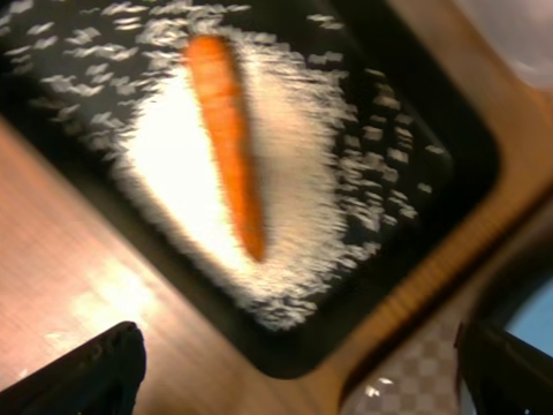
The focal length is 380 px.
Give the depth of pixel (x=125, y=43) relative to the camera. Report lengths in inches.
Pixel (x=125, y=43) sits about 8.7 in away.
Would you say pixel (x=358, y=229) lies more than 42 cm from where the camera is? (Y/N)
N
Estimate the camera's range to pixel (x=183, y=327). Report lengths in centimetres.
The depth is 23.7 cm.
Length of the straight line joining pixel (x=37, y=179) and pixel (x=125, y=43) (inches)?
The distance is about 3.7 in.
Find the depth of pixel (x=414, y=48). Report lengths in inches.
It's about 8.1 in away.
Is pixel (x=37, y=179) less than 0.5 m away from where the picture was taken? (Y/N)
Y
